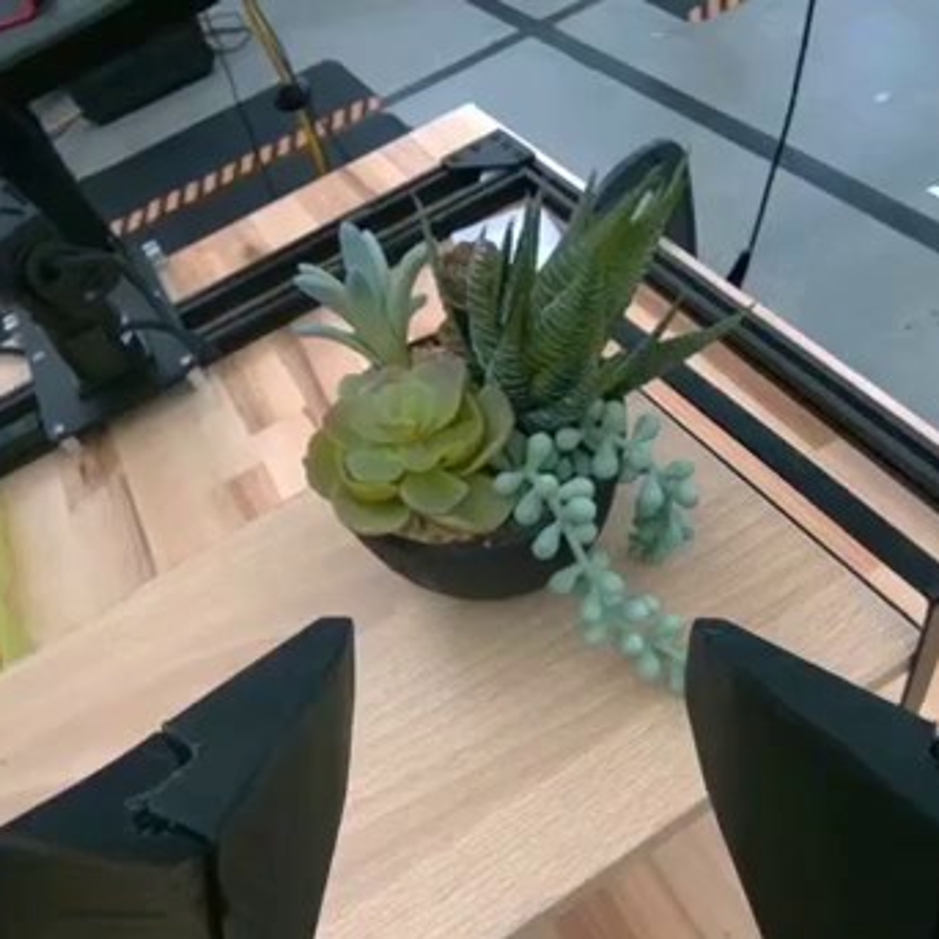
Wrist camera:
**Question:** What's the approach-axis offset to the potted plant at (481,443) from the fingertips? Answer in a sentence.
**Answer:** Moving straight along its axis, the tool tip reaches the level of the potted plant at (481,443) after 163 mm.

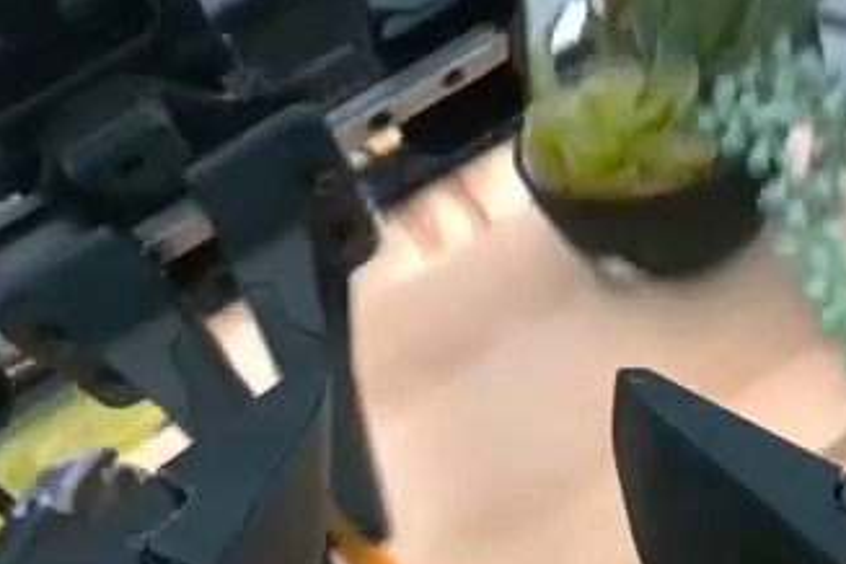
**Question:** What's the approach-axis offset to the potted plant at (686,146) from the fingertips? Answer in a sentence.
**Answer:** Moving straight along its axis, the tool tip reaches the level of the potted plant at (686,146) after 192 mm.

